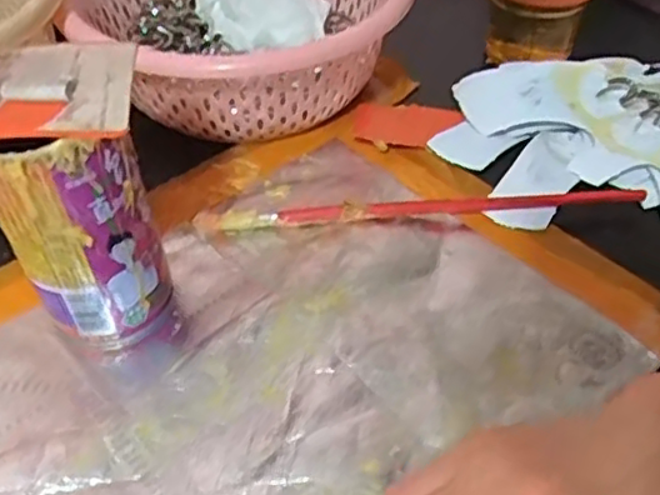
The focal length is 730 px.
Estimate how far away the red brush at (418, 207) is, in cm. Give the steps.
Edges: (195, 224), (647, 193)
Physical size across the line of sight ≈ 27.1 cm
Size in pixels = √((647 - 195)² + (224 - 193)²) = 453 px
Distance = focal length · physical size / size in pixels = 730 · 27.1 / 453 = 43.7 cm
